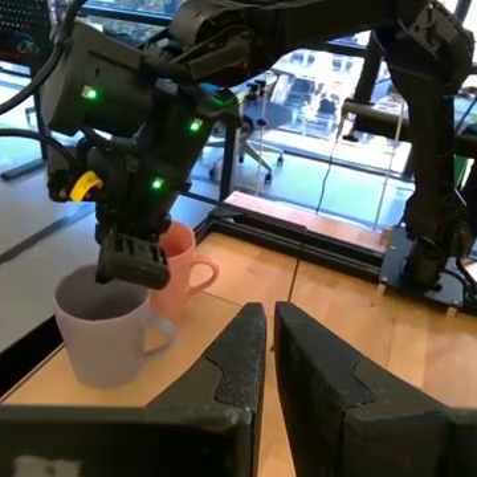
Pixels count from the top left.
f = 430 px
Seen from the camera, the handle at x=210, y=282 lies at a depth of fifty-three centimetres.
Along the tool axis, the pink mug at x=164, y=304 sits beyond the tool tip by thirty-six centimetres.
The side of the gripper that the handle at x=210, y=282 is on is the left.
